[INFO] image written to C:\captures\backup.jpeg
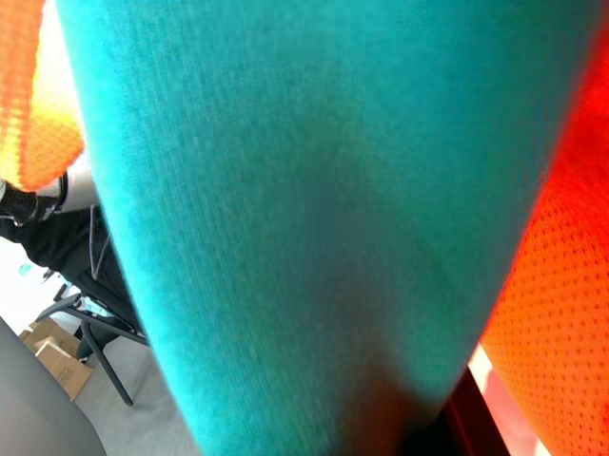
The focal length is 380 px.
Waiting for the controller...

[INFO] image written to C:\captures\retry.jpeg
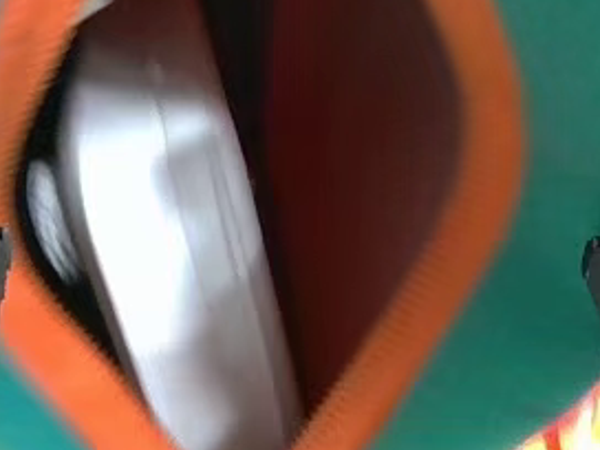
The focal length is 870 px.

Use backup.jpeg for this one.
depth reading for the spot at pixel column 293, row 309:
4.9 cm
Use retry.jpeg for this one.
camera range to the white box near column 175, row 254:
11.9 cm
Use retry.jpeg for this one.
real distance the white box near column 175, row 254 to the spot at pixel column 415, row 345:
3.4 cm
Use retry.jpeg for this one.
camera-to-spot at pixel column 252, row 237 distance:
12.4 cm
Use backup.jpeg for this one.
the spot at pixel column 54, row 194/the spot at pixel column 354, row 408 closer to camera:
The spot at pixel column 354, row 408
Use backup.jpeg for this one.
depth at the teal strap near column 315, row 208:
4.6 cm
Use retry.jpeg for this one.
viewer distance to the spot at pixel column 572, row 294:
10.8 cm
